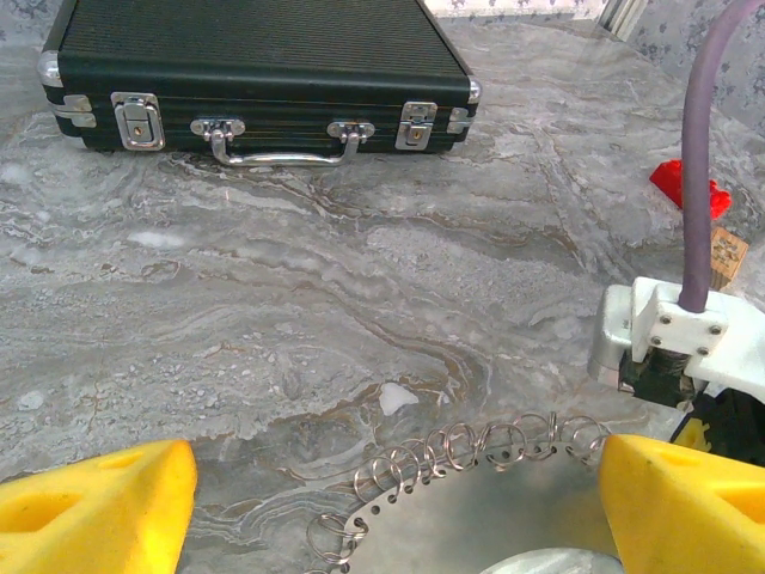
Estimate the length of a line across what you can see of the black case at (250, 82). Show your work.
Actual span ≈ 28.9 cm
Opposite edges: (42, 82), (477, 82)
Apparent span = 477 − 42 = 435 px
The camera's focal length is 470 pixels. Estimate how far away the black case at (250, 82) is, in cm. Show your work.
Depth = focal length × actual span / apparent span = 470 × 28.9 / 435 = 31.2 cm
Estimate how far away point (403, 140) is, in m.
0.37
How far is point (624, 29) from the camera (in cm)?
74.7
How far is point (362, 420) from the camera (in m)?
0.25
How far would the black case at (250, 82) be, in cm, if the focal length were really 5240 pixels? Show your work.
Depth = focal length × actual span / apparent span = 5240 × 28.9 / 435 = 348.1 cm
